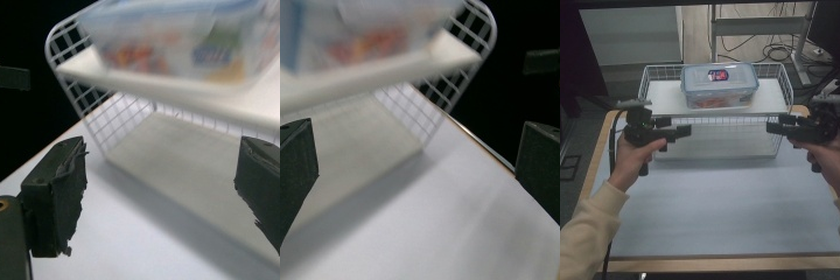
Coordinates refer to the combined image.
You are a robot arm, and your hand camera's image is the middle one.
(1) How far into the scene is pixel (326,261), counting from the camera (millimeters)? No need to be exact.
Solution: Approx. 280 millimeters.
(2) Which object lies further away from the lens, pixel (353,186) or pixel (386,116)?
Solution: Pixel (386,116).
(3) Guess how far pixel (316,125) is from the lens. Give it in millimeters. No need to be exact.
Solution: Approx. 391 millimeters.
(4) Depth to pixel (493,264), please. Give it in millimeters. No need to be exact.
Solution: Approx. 378 millimeters.
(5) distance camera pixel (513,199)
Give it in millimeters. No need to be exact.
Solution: Approx. 503 millimeters.
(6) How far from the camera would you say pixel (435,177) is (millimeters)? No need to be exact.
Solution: Approx. 446 millimeters.
